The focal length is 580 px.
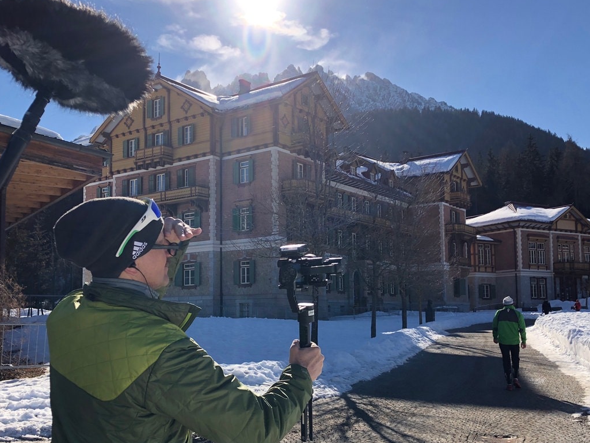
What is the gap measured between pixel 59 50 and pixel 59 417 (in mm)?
1893

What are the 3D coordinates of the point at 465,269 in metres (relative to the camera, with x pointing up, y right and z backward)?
(-4.42, 15.56, -54.46)

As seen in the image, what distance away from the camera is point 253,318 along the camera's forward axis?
26523 mm

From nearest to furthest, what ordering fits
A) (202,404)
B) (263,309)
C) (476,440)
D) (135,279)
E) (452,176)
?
(202,404) → (135,279) → (476,440) → (263,309) → (452,176)

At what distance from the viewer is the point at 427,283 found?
97.0 ft

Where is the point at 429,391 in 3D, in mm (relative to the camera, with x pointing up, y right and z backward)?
(-3310, 2606, -11570)

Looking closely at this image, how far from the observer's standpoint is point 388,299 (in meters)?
49.7

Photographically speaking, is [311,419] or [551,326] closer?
[311,419]

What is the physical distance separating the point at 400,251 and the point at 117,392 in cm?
2563

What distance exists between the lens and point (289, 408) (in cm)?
197

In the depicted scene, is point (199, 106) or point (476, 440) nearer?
point (476, 440)

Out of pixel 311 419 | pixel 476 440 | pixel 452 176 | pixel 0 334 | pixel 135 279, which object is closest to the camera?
pixel 135 279

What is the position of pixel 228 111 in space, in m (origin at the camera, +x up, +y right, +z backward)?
(6.95, -4.23, -36.69)

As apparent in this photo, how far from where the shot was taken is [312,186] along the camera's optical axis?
31777 millimetres

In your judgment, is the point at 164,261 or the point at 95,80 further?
the point at 95,80

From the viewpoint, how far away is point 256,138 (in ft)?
118

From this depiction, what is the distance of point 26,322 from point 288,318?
22.7 meters

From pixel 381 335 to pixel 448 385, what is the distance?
33.6 feet

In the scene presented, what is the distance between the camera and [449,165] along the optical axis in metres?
52.1

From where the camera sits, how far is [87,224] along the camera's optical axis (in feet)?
6.85

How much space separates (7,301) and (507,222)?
187 feet

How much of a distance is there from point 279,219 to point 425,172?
29.9 feet

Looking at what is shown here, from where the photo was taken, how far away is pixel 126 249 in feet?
6.90
